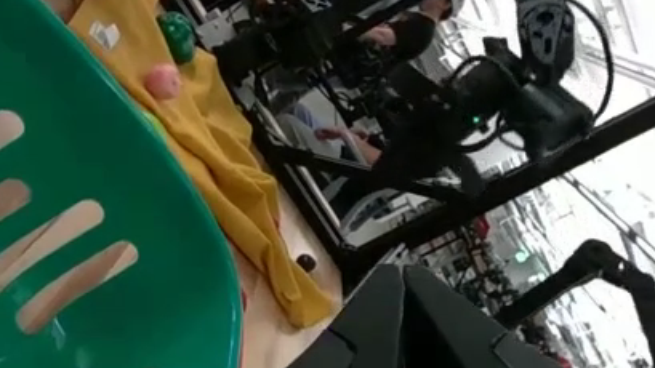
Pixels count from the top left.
Q: How far does the spot at (311, 202) lie from the point of view of this shot?
A. 62.3in
B. 32.6in
A: B
Q: In terms of distance from the camera, does the spot at (383, 346) exceed the spot at (383, 260)?
A. No
B. Yes
A: A
Q: Compute the depth of the spot at (489, 360) in camera coordinates.
A. 1.2in
B. 2.5in
A: B
Q: How far from the camera would you say the spot at (69, 330) is?
A. 6.0in
B. 10.6in
A: B
Q: Tell me whether the spot at (69, 37) is closer to the camera than the spot at (136, 34).
A. Yes
B. No
A: A
